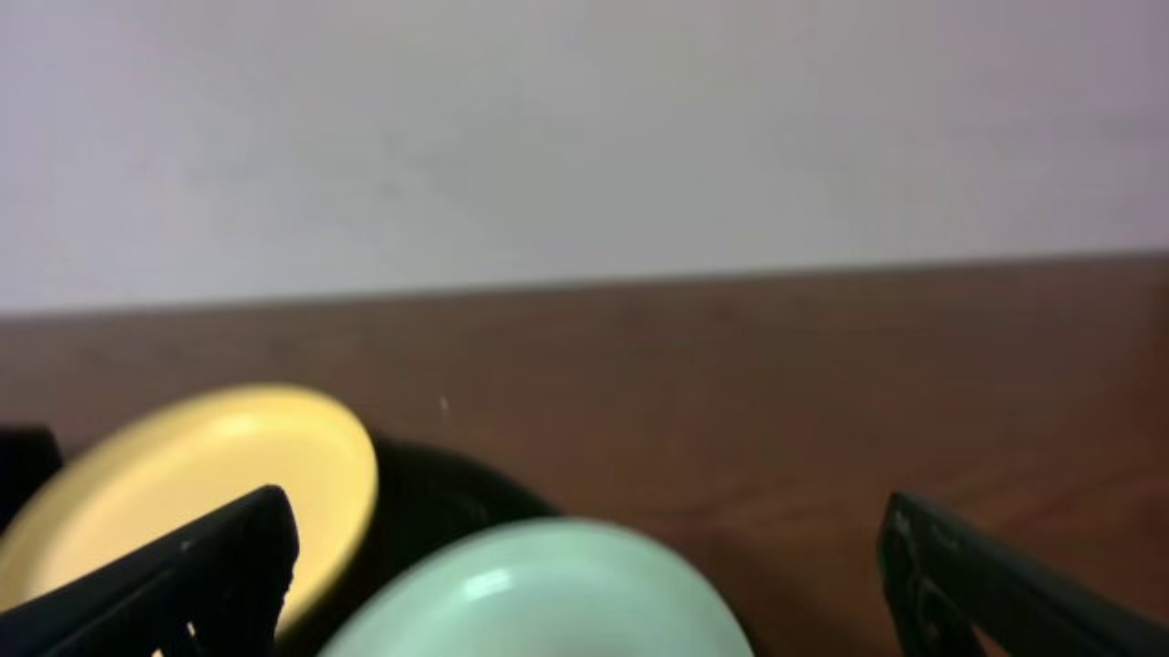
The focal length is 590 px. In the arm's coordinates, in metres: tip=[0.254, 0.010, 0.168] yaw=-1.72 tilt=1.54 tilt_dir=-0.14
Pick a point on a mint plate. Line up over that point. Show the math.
Mint plate: at (539, 594)
Where the gripper would land: below the picture
Error right in the picture ≈ -0.039 m
Error up in the picture ≈ 0.118 m
Picture right, in the arm's axes = (cos(yaw), sin(yaw)) = (cos(-1.72), sin(-1.72)) = (-0.149, -0.989)
Picture up, in the arm's axes = (-sin(yaw), cos(yaw)) = (0.989, -0.149)
Move = error right * picture right + error up * picture up = -0.039 * (-0.149, -0.989) + 0.118 * (0.989, -0.149) = (0.123, 0.021) m
New position = tip + move = (0.254, 0.010) + (0.123, 0.021) = (0.377, 0.031) m
Length of the move = sqrt(0.123^2 + 0.021^2) = 0.125 m
Already lined up (within 0.02 m)? 0.125 >= 0.02, so no
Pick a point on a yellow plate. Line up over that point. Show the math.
Yellow plate: at (192, 482)
Where the gripper would land: below the picture
Error right in the picture ≈ -0.252 m
Error up in the picture ≈ 0.200 m
Picture right, in the arm's axes = (cos(yaw), sin(yaw)) = (cos(-1.72), sin(-1.72)) = (-0.149, -0.989)
Picture up, in the arm's axes = (-sin(yaw), cos(yaw)) = (0.989, -0.149)
Move = error right * picture right + error up * picture up = -0.252 * (-0.149, -0.989) + 0.200 * (0.989, -0.149) = (0.235, 0.219) m
New position = tip + move = (0.254, 0.010) + (0.235, 0.219) = (0.489, 0.229) m
Length of the move = sqrt(0.235^2 + 0.219^2) = 0.321 m
Already lined up (within 0.02 m)? 0.321 >= 0.02, so no
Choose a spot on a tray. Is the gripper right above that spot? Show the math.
Tray: at (441, 493)
Where the gripper would land: below the picture
Error right in the picture ≈ -0.105 m
Error up in the picture ≈ 0.200 m
Picture right, in the arm's axes = (cos(yaw), sin(yaw)) = (cos(-1.72), sin(-1.72)) = (-0.149, -0.989)
Picture up, in the arm's axes = (-sin(yaw), cos(yaw)) = (0.989, -0.149)
Move = error right * picture right + error up * picture up = -0.105 * (-0.149, -0.989) + 0.200 * (0.989, -0.149) = (0.213, 0.074) m
New position = tip + move = (0.254, 0.010) + (0.213, 0.074) = (0.467, 0.084) m
Length of the move = sqrt(0.213^2 + 0.074^2) = 0.225 m
Lined up (within 0.02 m)? 0.225 >= 0.02, so no
